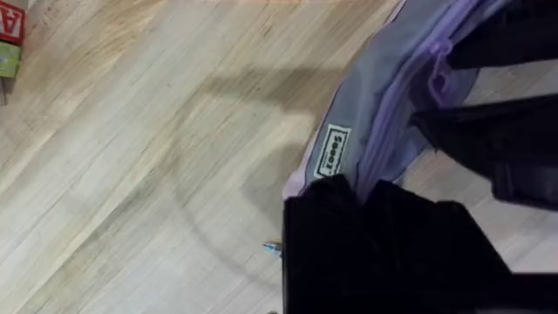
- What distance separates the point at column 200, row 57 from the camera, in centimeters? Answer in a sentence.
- The point at column 200, row 57 is at a depth of 28.7 cm.
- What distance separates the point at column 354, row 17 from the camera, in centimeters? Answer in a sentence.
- The point at column 354, row 17 is at a depth of 27.3 cm.
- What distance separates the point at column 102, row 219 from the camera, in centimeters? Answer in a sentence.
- The point at column 102, row 219 is at a depth of 31.4 cm.
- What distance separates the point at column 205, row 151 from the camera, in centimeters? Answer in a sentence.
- The point at column 205, row 151 is at a depth of 29.7 cm.
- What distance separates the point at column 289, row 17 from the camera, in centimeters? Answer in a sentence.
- The point at column 289, row 17 is at a depth of 27.7 cm.
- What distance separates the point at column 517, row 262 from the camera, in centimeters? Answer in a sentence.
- The point at column 517, row 262 is at a depth of 28.6 cm.
